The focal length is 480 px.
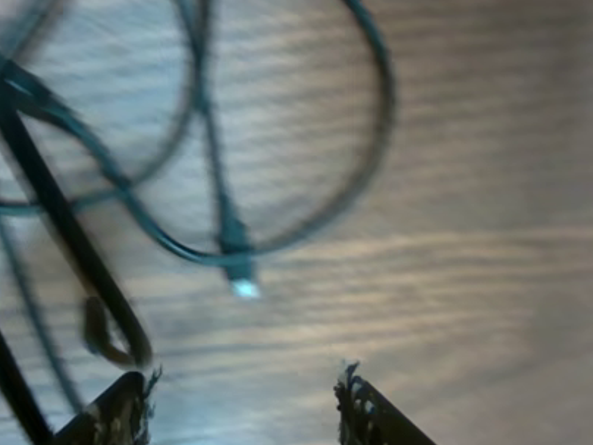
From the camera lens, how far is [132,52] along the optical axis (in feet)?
0.571

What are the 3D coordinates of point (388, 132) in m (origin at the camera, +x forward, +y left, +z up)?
(0.218, -0.040, 0.040)

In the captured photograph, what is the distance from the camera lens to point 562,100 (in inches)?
10.01

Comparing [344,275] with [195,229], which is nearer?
[195,229]

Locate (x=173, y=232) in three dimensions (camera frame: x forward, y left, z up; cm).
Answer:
(18.5, 4.9, -0.4)

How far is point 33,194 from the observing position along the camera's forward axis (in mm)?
164

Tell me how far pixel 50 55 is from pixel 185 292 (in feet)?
0.332

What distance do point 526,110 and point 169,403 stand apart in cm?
21.6

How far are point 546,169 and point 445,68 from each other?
78 millimetres

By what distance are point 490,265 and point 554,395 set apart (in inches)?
3.49

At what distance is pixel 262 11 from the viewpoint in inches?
7.54

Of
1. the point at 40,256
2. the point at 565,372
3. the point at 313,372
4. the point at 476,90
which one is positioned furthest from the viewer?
the point at 565,372

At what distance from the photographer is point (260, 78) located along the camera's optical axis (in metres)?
0.193

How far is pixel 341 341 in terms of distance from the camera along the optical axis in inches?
8.55

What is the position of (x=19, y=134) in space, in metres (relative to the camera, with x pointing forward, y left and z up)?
(0.161, 0.098, 0.031)

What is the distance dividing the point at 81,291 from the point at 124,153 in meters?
0.055

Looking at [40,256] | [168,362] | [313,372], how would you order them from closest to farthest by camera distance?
[40,256] < [168,362] < [313,372]

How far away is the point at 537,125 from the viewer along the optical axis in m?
0.249

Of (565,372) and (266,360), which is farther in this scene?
(565,372)

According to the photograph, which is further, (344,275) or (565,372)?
(565,372)

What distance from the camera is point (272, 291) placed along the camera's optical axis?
0.665ft

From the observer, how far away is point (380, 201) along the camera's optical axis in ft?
0.719

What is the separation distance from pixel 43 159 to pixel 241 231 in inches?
3.12
